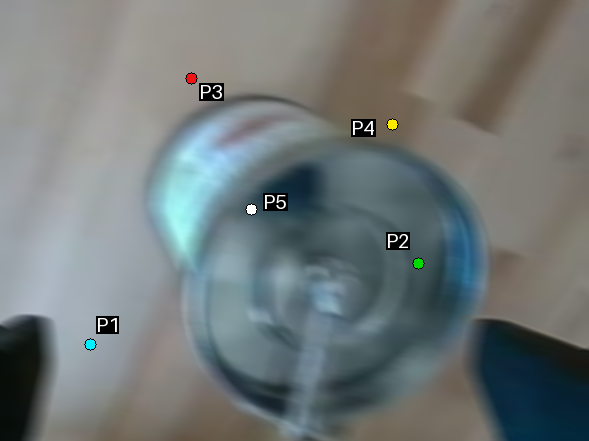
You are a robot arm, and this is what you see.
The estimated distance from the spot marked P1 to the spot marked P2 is 140 mm.
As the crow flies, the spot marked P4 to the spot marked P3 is 81 mm.
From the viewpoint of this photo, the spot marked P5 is 138 mm away.
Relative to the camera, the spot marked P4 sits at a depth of 239 mm.
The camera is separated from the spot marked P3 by 209 mm.
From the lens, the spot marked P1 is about 227 mm away.
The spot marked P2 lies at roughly 158 mm from the camera.
